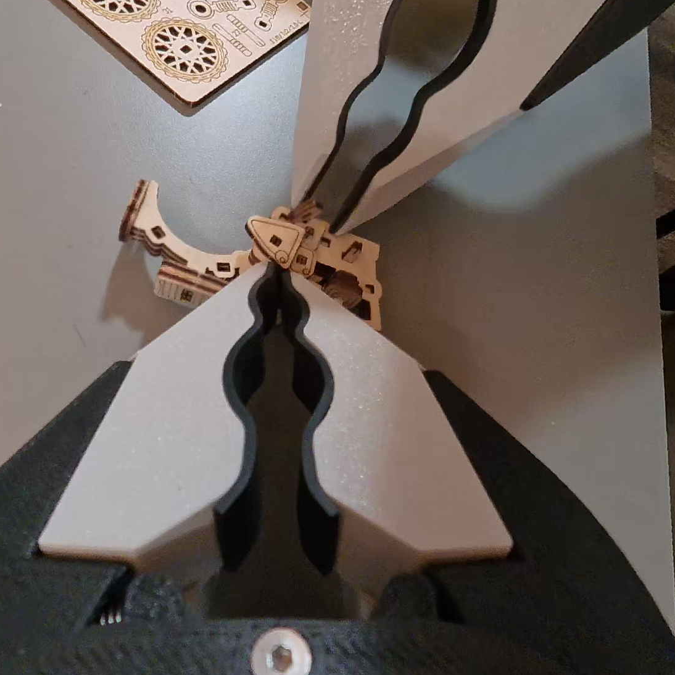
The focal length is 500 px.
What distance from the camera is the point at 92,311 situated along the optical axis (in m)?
0.148

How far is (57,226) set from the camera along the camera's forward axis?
15.1 cm

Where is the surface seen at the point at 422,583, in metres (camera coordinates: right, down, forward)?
(0.010, 0.030, 0.062)

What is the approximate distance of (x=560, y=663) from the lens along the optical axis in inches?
2.26

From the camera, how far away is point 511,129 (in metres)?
0.260

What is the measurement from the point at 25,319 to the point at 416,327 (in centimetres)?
13.5

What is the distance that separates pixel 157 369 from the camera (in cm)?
9.2

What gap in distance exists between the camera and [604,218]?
0.264m

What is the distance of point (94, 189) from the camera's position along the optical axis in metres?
0.160

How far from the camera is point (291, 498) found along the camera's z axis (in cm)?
15.5

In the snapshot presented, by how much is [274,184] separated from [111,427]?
0.443 feet

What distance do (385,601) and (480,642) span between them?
0.44 inches

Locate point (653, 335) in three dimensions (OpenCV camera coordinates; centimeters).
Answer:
(14.4, -0.2, 24.8)

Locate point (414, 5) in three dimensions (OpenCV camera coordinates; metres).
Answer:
(0.038, -0.177, 0.263)

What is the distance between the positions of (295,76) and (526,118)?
0.128m

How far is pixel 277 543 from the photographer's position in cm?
14.9
